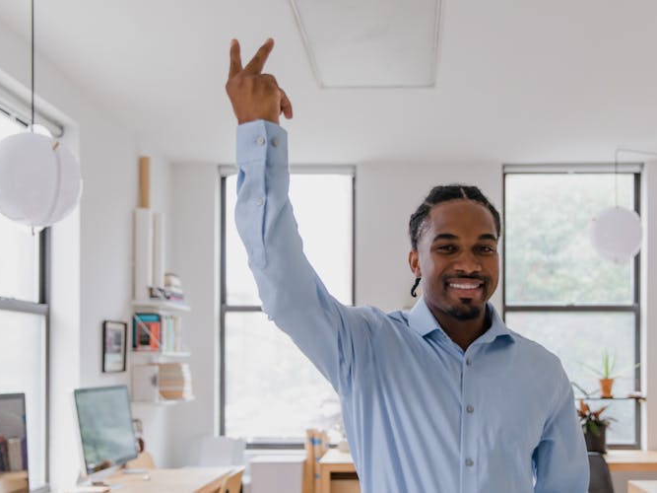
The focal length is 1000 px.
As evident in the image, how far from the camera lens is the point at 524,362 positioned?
1.55 meters

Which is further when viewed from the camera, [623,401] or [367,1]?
[623,401]

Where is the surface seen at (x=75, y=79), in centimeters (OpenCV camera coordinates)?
(-129, -85, 508)

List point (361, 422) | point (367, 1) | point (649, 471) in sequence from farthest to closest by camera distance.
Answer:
point (649, 471) → point (367, 1) → point (361, 422)

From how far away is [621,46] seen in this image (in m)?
4.55

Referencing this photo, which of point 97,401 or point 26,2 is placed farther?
point 97,401

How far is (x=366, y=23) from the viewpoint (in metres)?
4.16

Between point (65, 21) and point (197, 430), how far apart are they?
13.0 ft

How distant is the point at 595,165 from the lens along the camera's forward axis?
294 inches

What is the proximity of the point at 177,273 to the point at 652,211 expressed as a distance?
3527 millimetres

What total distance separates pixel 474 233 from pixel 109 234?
4.55 m

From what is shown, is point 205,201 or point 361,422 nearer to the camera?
point 361,422

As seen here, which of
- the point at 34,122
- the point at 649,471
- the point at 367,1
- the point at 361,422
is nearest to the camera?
the point at 361,422

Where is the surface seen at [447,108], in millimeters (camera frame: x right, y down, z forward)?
(683, -788, 5726)

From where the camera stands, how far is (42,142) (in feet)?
11.0

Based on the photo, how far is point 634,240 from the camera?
629cm

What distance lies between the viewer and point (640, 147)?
270 inches

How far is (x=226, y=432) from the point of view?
7.55 meters

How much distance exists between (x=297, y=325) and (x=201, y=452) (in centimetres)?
598

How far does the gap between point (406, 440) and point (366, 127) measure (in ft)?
16.1

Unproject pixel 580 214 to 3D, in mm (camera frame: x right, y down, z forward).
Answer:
(1919, -244, 7608)

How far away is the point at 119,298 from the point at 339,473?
180 cm

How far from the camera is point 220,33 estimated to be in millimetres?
4357
